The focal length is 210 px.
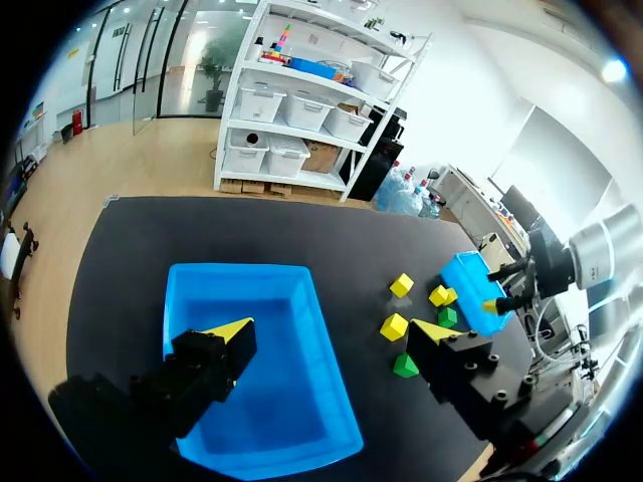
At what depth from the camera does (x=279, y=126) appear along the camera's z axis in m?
1.20

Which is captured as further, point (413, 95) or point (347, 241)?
point (413, 95)

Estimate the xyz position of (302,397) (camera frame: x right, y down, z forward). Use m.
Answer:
(-0.035, 0.187, 0.210)

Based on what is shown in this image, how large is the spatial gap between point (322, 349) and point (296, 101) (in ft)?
4.58

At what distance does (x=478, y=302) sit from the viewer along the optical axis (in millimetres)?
393

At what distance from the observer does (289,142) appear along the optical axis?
1491 millimetres

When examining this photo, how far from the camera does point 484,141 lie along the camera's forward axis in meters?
2.25

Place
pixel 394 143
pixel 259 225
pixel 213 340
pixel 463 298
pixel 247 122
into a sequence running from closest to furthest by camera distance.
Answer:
pixel 213 340 < pixel 259 225 < pixel 463 298 < pixel 247 122 < pixel 394 143

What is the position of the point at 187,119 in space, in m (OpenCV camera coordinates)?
(-1.963, -1.712, 2.005)

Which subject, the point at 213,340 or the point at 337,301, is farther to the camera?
the point at 337,301

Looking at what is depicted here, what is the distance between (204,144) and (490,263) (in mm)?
3008

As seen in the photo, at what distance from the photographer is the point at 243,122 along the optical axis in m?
1.09

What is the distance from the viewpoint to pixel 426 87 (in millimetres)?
1625

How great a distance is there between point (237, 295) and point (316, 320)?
0.11 metres

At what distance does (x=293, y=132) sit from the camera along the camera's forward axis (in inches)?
49.64

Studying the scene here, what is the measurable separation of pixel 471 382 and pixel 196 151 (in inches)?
91.05

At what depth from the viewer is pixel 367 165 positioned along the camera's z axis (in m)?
1.75
